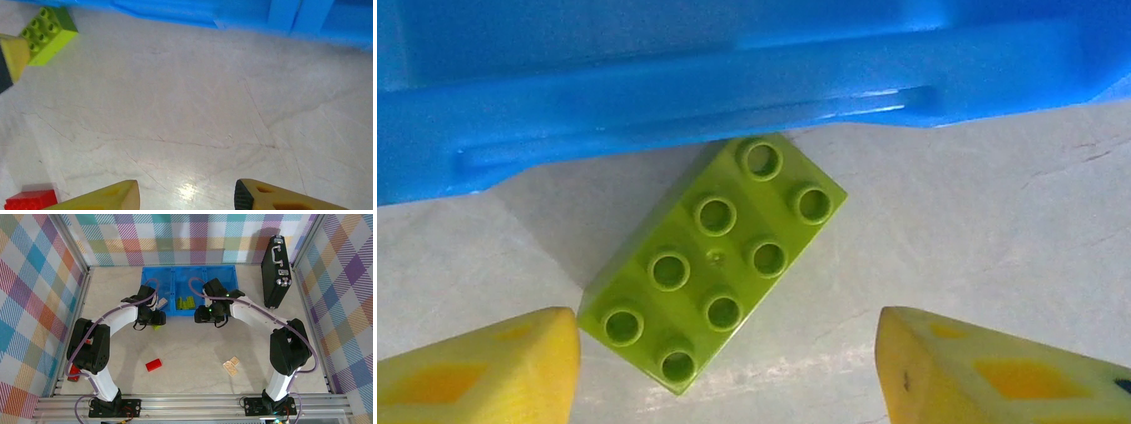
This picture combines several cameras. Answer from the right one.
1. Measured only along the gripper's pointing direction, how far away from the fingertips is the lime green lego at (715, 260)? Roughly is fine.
Still 2 cm.
